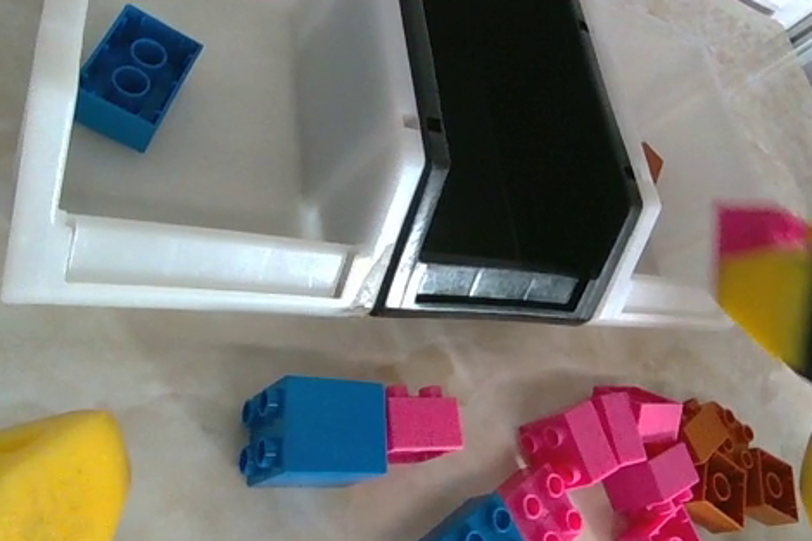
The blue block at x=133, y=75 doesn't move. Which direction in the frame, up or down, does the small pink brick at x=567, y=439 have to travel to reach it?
up

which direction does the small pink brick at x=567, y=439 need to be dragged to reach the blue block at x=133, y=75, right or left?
left

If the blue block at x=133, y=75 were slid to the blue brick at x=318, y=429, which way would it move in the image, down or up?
down

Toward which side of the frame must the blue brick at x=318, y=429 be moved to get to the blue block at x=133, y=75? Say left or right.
left

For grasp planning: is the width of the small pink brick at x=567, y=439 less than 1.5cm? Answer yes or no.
No

